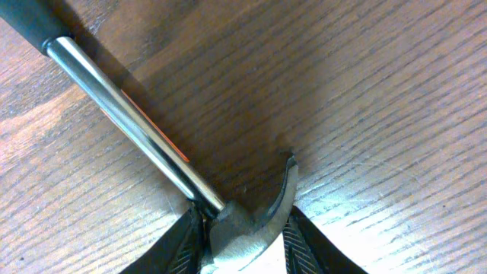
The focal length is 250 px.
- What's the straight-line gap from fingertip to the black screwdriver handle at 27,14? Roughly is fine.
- 11 centimeters
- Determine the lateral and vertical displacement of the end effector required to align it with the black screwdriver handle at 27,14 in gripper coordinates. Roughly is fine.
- left: 7 centimeters and up: 7 centimeters
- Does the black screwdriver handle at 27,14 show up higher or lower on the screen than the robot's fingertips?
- higher
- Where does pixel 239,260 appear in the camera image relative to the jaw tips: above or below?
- below
